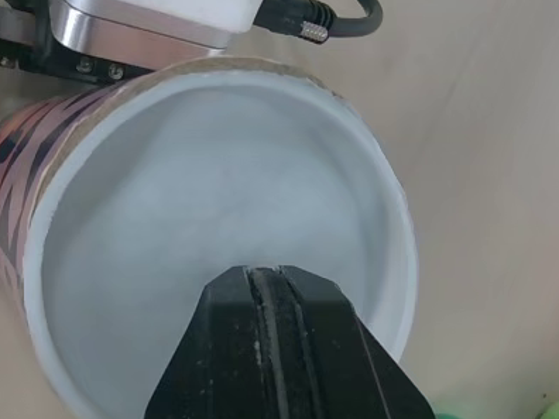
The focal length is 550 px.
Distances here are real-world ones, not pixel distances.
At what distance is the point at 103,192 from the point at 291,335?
0.142 feet

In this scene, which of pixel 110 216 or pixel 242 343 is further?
pixel 110 216

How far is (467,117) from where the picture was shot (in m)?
0.327

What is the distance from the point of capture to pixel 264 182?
10.7 cm

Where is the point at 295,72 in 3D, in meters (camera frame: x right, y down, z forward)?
(0.003, -0.023, 0.096)

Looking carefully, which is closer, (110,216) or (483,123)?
(110,216)

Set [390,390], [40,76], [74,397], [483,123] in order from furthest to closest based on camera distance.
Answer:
[483,123]
[40,76]
[74,397]
[390,390]

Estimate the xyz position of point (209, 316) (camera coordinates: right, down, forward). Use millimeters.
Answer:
(-9, 14, 73)

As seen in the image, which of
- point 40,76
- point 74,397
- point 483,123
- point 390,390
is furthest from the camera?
point 483,123

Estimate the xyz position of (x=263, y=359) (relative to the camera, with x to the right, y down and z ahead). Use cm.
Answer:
(-0.2, 1.8, 6.5)

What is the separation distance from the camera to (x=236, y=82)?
91 millimetres

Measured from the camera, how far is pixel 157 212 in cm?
10.1

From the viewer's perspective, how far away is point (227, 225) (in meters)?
0.107

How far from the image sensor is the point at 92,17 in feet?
0.347

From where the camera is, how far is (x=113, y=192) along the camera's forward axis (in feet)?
0.310

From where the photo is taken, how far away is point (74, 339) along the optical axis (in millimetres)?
92

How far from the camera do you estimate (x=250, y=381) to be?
6.2cm

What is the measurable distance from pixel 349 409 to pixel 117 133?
0.056m

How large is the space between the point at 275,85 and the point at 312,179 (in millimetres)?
23

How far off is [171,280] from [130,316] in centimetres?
1.0

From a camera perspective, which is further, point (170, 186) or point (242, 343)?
point (170, 186)

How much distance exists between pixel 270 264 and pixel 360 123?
0.032m

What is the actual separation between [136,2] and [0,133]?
0.075m
